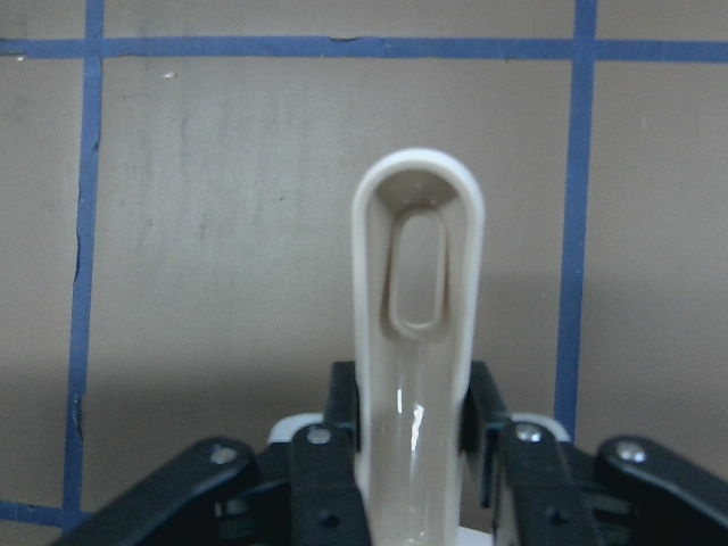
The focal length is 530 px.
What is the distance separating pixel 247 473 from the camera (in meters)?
0.098

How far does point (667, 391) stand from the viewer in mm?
235

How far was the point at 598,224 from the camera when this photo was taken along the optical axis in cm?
24.3

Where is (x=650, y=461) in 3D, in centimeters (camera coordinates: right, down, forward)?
(5.3, 3.6, 10.0)

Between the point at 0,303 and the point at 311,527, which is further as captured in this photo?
the point at 0,303

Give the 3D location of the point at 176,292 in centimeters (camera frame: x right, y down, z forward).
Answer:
(-9.7, 1.1, 26.7)

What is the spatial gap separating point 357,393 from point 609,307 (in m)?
0.154

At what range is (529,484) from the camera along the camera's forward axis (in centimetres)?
8.9

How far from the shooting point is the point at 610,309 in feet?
0.788

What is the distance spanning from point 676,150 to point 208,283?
232mm

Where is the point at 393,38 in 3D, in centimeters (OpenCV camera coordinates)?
(1.2, -11.6, 26.1)

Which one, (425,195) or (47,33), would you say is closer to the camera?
(425,195)

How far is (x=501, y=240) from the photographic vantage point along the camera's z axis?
0.815 feet

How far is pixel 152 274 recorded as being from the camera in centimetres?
26.9

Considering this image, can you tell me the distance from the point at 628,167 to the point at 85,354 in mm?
282

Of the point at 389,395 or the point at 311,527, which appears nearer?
the point at 311,527

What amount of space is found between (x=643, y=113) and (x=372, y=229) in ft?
0.557

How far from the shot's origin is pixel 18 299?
27.6 centimetres

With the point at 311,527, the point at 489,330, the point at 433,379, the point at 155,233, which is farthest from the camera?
the point at 155,233

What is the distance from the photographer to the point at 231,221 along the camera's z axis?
26.5cm

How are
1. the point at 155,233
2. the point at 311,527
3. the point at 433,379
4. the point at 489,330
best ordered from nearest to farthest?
the point at 311,527, the point at 433,379, the point at 489,330, the point at 155,233

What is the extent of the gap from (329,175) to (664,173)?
0.157 m

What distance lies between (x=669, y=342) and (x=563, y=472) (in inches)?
6.93
